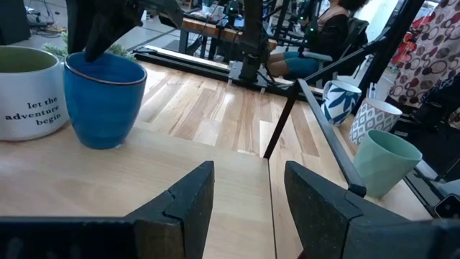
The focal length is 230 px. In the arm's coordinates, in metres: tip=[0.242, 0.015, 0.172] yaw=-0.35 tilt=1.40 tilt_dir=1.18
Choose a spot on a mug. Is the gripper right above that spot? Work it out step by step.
Mug: pixel (34, 115)
Where the gripper would land: below the image
Error right in the image ≈ -0.228 m
Error up in the image ≈ 0.159 m
Image right, in the arm's axes = (cos(yaw), sin(yaw)) = (cos(-0.35), sin(-0.35)) = (0.939, -0.343)
Image up, in the arm's axes = (-sin(yaw), cos(yaw)) = (0.343, 0.939)
Move = error right · image right + error up · image up = -0.228 · (0.939, -0.343) + 0.159 · (0.343, 0.939) = (-0.160, 0.228) m
Goal = tip + move = (0.242, 0.015) + (-0.160, 0.228) = (0.082, 0.243) m
Distance to move = √((-0.160)² + 0.228²) = 0.279 m
Lined up (within 0.02 m)? 0.279 ≥ 0.02, so no
